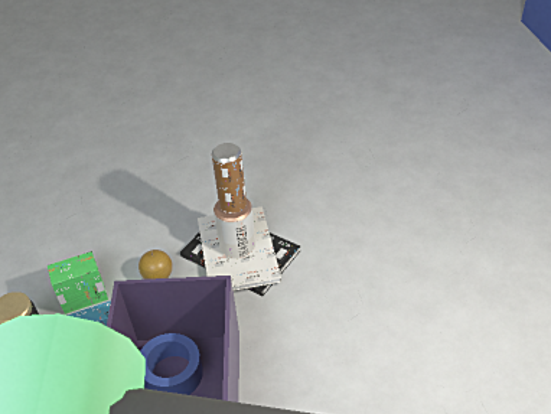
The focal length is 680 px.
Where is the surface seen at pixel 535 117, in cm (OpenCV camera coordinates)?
(60.8, -20.7, 167.1)

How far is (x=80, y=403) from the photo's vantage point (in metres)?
0.37

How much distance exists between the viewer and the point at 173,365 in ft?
3.97

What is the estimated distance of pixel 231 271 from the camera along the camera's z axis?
133.6 cm

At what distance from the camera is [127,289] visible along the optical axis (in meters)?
1.15

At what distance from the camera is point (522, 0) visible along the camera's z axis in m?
2.06

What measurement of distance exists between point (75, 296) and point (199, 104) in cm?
69.1

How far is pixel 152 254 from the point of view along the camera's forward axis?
1.32m

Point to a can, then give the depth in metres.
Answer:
(230, 178), 1.229 metres

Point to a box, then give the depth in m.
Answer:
[77, 282], 1.267 m

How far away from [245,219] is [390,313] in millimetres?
321

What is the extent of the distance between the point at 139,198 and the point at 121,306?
43.6cm

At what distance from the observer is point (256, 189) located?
5.062 feet

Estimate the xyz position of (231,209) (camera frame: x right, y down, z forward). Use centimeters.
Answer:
(-8.3, 0.6, 128.4)

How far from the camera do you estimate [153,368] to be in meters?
1.21
